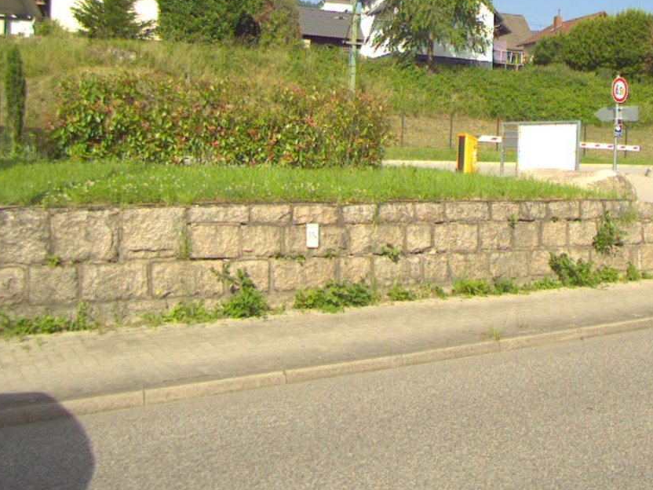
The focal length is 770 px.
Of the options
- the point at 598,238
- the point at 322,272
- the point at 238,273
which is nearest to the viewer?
the point at 238,273

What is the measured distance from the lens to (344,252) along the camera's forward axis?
7733 millimetres

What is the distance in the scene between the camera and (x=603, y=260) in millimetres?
9535

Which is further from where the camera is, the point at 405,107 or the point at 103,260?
the point at 405,107

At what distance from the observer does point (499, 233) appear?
8.68 metres

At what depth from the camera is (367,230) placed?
25.6 ft

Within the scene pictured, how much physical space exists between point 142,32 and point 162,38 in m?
2.77

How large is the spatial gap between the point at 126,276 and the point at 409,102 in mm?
44145

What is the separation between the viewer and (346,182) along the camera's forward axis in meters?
8.66

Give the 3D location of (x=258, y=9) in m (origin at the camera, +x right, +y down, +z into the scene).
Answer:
(-4.84, -16.17, 54.41)

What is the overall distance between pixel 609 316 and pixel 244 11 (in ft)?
173

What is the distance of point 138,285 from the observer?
670 centimetres

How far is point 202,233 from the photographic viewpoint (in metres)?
7.02

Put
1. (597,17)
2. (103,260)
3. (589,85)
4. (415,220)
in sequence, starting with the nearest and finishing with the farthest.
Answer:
(103,260)
(415,220)
(589,85)
(597,17)

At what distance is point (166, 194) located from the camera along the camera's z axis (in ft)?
23.8

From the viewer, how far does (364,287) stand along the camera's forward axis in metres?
7.74

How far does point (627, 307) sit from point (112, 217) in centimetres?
494

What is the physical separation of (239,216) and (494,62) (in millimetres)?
53569

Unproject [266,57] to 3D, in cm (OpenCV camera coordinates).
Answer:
(-392, -1175, 4977)

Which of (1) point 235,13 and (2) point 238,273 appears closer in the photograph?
(2) point 238,273

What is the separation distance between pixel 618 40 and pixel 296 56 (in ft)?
117

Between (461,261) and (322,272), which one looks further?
(461,261)

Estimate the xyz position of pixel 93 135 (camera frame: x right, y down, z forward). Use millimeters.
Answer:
(-3355, -1524, 11211)
